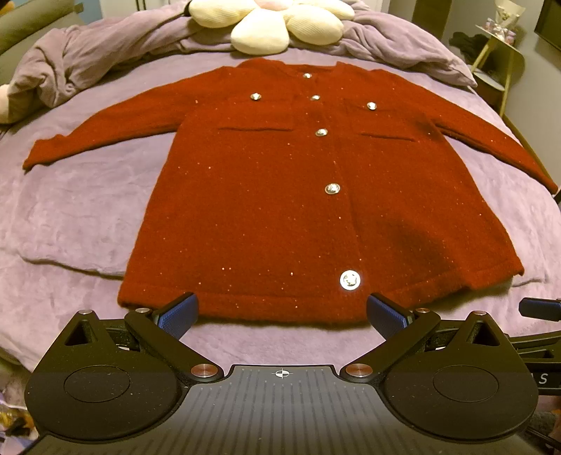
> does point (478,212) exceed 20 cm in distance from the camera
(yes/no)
Yes
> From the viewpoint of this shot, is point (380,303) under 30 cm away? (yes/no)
Yes
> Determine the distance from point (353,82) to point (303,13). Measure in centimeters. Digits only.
32.5
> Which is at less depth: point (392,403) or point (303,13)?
point (392,403)
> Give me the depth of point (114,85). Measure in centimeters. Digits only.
53.2
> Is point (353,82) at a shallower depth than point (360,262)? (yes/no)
No
